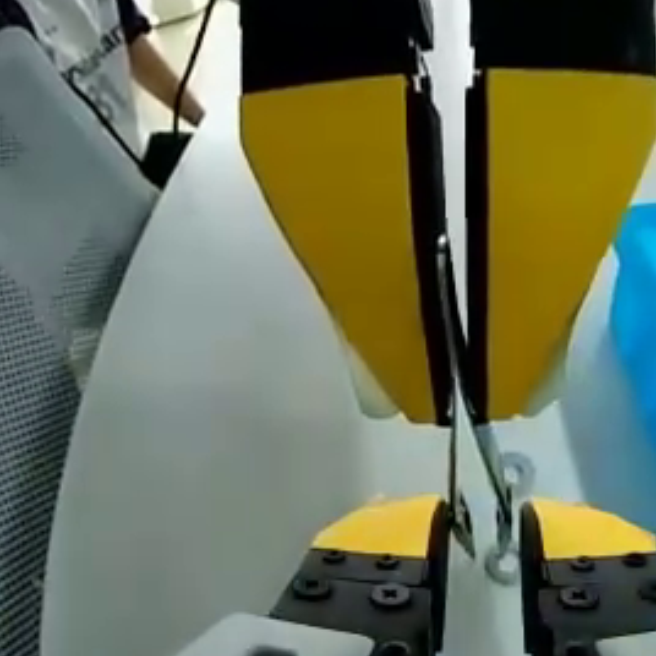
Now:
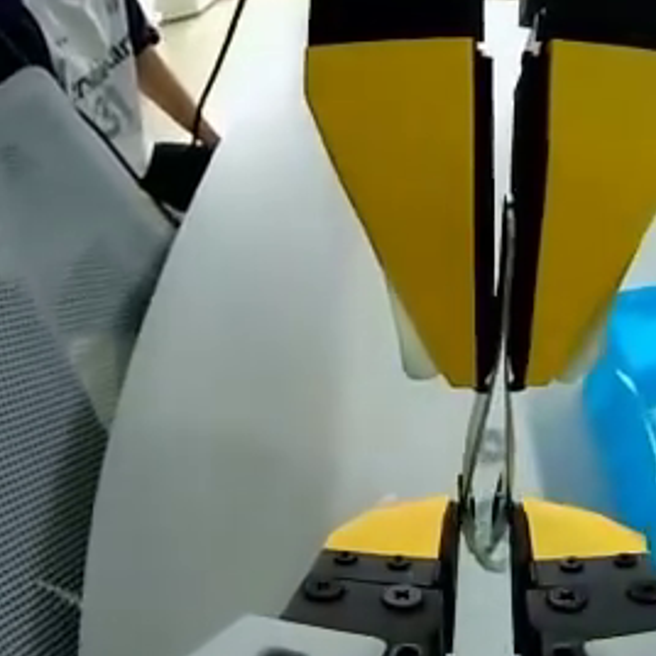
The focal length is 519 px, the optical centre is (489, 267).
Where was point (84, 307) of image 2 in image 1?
[63, 272]
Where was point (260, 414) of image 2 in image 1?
[246, 372]
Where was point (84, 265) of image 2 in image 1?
[64, 228]
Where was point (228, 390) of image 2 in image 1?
[212, 348]
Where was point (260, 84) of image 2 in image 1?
hidden
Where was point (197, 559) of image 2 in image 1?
[172, 537]
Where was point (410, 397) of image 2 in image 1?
hidden
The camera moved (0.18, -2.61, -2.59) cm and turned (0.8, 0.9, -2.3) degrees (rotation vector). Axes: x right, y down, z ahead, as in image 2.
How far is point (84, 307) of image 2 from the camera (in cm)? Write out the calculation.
In image 1: (63, 272)
Lens distortion: too large to triangulate
Depth by eye ~ 23.0 cm
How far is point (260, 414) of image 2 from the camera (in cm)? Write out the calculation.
In image 1: (246, 372)
Lens distortion: too large to triangulate
Depth by eye ~ 21.5 cm
